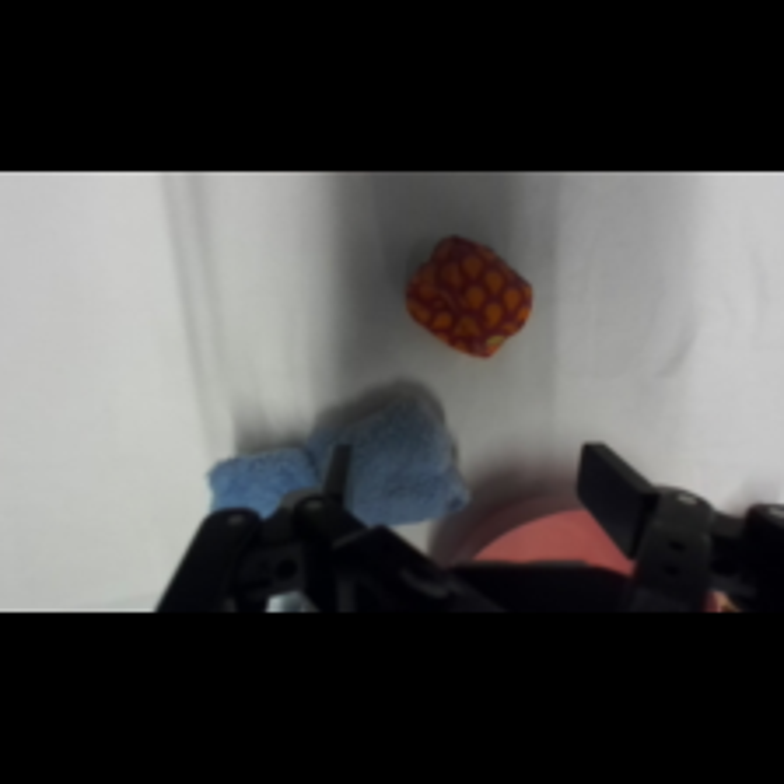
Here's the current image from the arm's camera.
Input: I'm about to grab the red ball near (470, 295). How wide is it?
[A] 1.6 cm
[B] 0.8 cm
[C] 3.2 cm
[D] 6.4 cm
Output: D
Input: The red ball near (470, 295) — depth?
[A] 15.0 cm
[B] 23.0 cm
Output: B
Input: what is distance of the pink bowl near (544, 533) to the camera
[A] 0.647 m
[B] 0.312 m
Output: B
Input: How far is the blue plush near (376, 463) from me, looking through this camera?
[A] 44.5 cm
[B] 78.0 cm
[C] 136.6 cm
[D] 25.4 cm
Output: D
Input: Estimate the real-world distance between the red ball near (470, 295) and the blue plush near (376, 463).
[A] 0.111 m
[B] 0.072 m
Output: A
